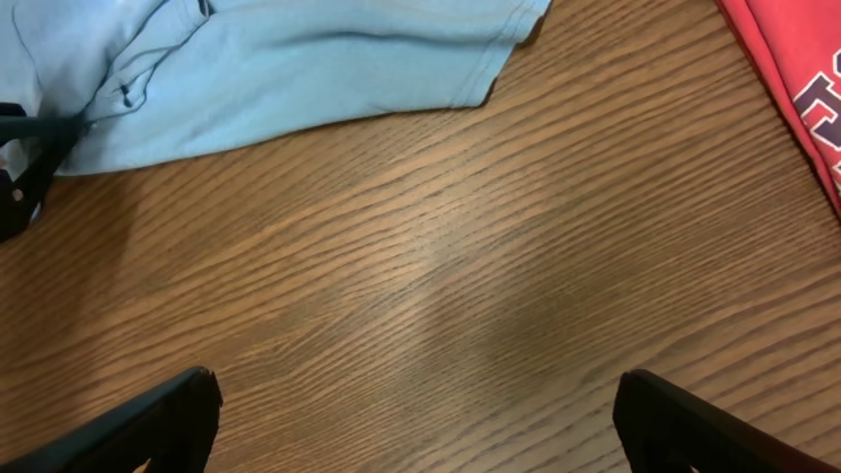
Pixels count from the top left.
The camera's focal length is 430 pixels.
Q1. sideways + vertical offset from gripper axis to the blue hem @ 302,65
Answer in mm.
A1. Go 77 millimetres left and 57 millimetres up.

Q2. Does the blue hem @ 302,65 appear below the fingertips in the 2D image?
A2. No.

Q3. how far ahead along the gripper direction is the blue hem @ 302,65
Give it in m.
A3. Around 0.229 metres forward.

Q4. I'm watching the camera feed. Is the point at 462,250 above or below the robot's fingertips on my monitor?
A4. The point at 462,250 appears above the robot's fingertips in the image.

